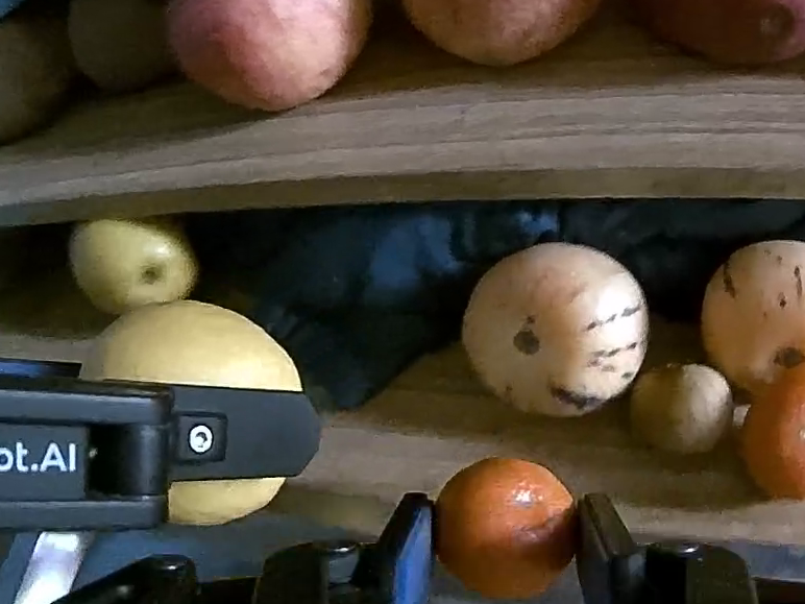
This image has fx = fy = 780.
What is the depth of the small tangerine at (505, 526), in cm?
14.3
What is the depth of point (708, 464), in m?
0.22
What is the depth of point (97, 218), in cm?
25.0
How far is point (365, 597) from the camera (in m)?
0.10
